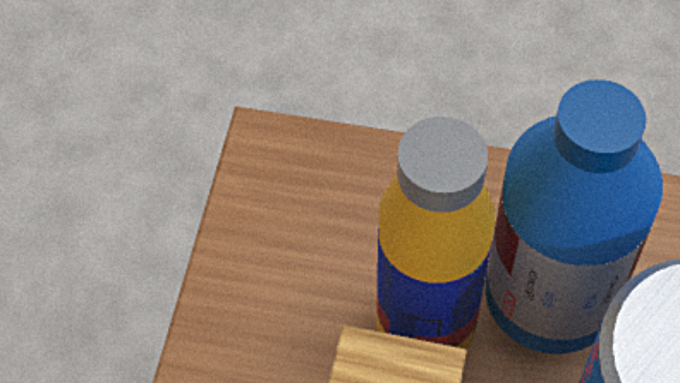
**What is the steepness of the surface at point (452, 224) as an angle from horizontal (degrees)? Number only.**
73

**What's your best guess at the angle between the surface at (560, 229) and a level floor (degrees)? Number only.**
59

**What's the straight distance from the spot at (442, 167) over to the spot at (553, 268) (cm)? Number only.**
7

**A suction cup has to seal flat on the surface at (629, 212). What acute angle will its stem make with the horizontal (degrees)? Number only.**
31

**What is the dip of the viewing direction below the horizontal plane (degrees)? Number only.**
60

